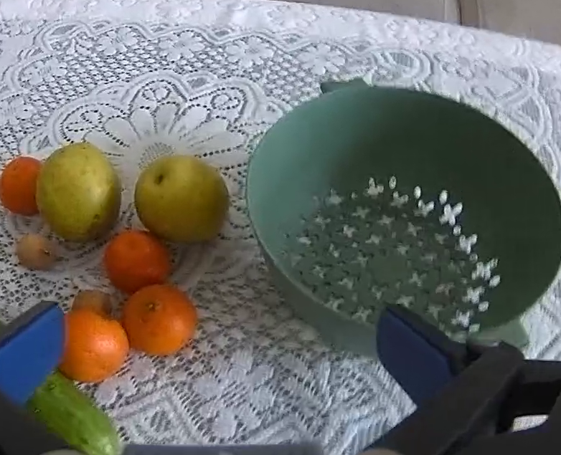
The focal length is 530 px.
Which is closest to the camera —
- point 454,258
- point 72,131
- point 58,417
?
point 58,417

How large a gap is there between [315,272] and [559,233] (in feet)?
0.54

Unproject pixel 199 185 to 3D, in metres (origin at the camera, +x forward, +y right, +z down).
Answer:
(0.341, -0.051, -0.027)

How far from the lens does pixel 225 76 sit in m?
0.51

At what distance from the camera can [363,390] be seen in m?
0.32

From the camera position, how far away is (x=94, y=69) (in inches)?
20.49

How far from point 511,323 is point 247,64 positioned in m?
0.37

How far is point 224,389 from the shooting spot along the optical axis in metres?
0.32

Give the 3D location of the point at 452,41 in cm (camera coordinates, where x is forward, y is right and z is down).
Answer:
(56.3, 19.9, -20.6)

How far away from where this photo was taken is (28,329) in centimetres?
11.1

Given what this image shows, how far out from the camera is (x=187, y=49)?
21.19 inches

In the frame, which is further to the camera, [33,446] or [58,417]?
[58,417]

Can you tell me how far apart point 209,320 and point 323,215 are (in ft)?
0.38

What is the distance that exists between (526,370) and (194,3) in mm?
612

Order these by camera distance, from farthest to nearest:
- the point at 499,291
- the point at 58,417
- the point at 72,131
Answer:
the point at 72,131, the point at 499,291, the point at 58,417

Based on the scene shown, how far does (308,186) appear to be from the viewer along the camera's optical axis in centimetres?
39.0

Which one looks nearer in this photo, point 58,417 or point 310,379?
point 58,417

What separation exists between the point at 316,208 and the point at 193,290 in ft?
0.36

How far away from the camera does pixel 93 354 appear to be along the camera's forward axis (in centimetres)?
28.9

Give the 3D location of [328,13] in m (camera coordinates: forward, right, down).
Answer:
(0.590, 0.060, -0.246)

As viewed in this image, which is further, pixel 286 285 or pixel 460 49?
pixel 460 49

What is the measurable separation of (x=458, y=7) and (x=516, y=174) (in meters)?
0.44

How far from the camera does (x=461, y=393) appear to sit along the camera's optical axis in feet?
0.26
